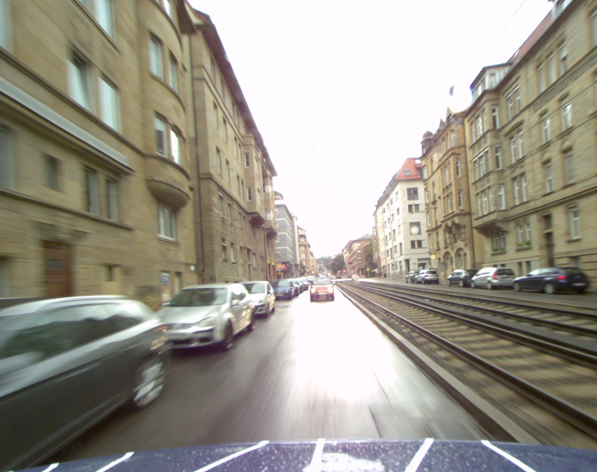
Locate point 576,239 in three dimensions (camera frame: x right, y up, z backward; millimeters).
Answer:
(18176, -245, -19720)

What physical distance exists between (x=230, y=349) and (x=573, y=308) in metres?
11.9

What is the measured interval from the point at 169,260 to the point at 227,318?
8475 millimetres

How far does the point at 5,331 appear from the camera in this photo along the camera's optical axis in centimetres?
269

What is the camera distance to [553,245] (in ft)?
71.7

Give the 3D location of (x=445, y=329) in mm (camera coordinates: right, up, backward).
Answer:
(4348, -2748, -8848)

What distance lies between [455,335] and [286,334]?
15.4 feet

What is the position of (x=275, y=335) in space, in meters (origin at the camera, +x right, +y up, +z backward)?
(-0.65, -2.91, -9.06)

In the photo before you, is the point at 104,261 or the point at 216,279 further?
the point at 216,279

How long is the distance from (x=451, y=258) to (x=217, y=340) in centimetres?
3981

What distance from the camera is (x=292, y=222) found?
249 feet

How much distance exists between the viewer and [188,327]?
640 centimetres

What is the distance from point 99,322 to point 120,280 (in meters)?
8.00

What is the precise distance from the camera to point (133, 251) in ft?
39.6

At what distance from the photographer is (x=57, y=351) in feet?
9.58

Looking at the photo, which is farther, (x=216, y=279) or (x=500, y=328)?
(x=216, y=279)

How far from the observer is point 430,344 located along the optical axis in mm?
6710

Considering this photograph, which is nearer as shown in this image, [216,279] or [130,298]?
[130,298]

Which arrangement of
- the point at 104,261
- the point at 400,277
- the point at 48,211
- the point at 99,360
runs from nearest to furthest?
the point at 99,360, the point at 48,211, the point at 104,261, the point at 400,277

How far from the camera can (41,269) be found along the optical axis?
8.35 metres

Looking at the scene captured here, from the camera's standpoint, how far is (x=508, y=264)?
26540 mm

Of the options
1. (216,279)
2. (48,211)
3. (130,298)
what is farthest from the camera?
(216,279)

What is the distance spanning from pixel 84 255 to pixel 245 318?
4935 millimetres
